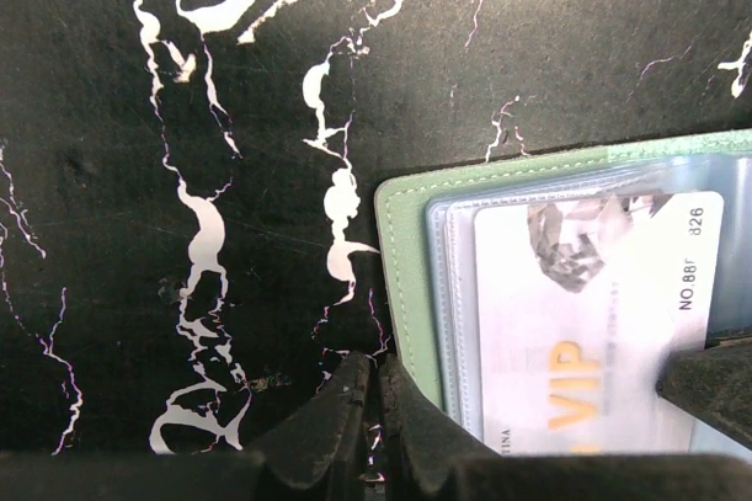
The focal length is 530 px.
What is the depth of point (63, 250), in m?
0.126
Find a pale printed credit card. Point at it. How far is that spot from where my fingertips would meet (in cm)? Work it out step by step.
Where the fingertips would meet: pixel (371, 364), depth ≈ 14.9 cm
Pale printed credit card: pixel (595, 265), depth ≈ 13.0 cm
Ahead = object depth - fingertip depth = 13.0 - 14.9 = -1.9 cm
Right of the fingertips ≈ 5.5 cm
Down from the fingertips ≈ -2.6 cm
Straight-line distance = √(ahead² + right² + down²) = √((-1.9)² + 5.5² + (-2.6)²) = 6.4 cm
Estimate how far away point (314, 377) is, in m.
0.150
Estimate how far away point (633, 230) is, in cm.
12.7
